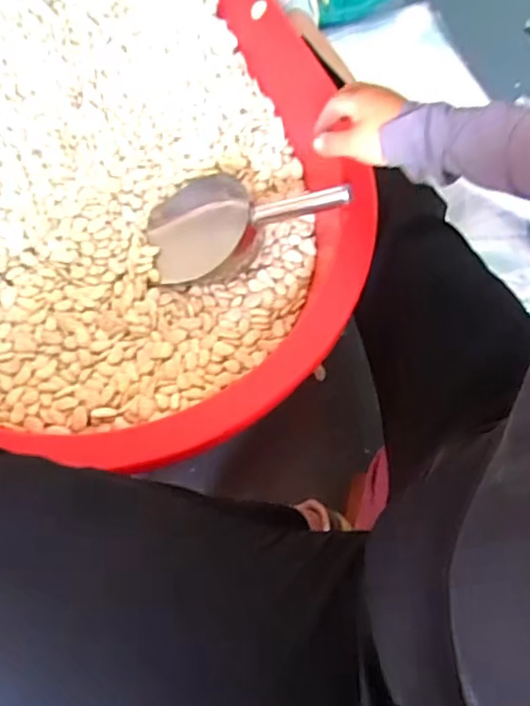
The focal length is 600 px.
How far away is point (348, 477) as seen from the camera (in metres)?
0.757

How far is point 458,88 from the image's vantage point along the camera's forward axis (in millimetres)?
1116

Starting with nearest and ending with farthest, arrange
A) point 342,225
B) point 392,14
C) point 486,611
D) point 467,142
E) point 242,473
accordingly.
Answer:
1. point 486,611
2. point 467,142
3. point 342,225
4. point 242,473
5. point 392,14

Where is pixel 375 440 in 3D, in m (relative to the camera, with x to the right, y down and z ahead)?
(0.141, 0.112, 0.766)

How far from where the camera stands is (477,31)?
3.560ft

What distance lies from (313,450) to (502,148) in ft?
1.345

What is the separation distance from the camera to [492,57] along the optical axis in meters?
1.093

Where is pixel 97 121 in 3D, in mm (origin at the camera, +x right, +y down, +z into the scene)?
(-211, -289, 777)

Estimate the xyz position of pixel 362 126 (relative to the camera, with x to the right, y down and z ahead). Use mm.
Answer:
(88, -205, 560)

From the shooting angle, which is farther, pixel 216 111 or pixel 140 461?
pixel 216 111

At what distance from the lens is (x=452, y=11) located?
3.534 feet

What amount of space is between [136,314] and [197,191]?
163 mm

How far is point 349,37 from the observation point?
3.371 feet

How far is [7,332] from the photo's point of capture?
633 millimetres

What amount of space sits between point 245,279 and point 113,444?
261mm

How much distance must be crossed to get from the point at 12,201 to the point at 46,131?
0.355 feet

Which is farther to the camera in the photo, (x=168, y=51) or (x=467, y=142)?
(x=168, y=51)

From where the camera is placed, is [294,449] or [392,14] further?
[392,14]

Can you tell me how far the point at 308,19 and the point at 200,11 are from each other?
0.238 metres

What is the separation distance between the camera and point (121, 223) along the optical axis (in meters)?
0.745

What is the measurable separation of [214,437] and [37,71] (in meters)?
0.538

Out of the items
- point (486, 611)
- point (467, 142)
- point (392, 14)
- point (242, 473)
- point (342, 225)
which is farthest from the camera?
point (392, 14)

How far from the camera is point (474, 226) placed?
2.990 ft
